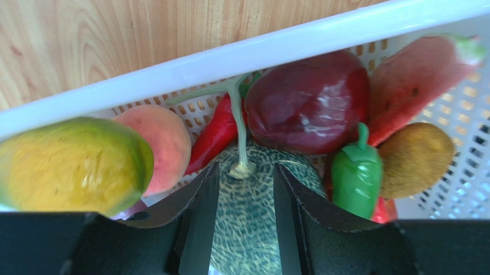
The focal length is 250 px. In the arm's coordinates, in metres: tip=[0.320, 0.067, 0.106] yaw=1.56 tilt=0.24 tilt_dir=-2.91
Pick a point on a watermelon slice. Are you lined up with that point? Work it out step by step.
Watermelon slice: pixel (431, 65)
Where the gripper would land: (251, 132)
Gap right in the image ≈ 0.093 m
Gap up in the image ≈ 0.060 m
Image right, in the arm's axes = (cos(yaw), sin(yaw)) = (cos(1.56), sin(1.56)) = (0.011, 1.000)
Image up, in the arm's axes = (-sin(yaw), cos(yaw)) = (-1.000, 0.011)
Move = gap right × image right + gap up × image up = 0.093 × (0.011, 1.000) + 0.060 × (-1.000, 0.011) = (-0.059, 0.094) m
Target = tip + move = (0.320, 0.067) + (-0.059, 0.094) = (0.261, 0.161) m
Length of the move = √((-0.059)² + 0.094²) = 0.111 m
Lined up (within 0.02 m)? 0.111 ≥ 0.02, so no
